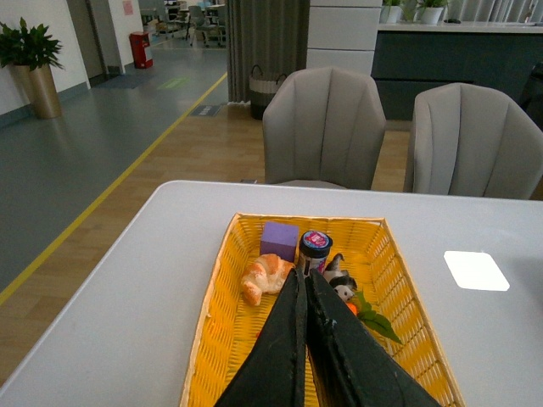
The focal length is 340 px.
By my estimate, pixel 261,295 is 0.512 m from the camera.
Pixel 369,236 lies at a distance from the yellow basket seen at 217,287 of about 0.290 m.
The camera's distance to the yellow basket seen at 217,287 comes out to 0.460 m.
The scene depth at pixel 428,304 is 0.521 m.
In camera coordinates, pixel 369,236 has a depth of 0.600 m.
The actual distance between pixel 299,181 and pixel 416,156 is close to 0.445 m.
Pixel 111,348 lies at a distance from pixel 322,87 of about 0.980 m.
Measured from the camera, pixel 111,348 is 0.459 m away.
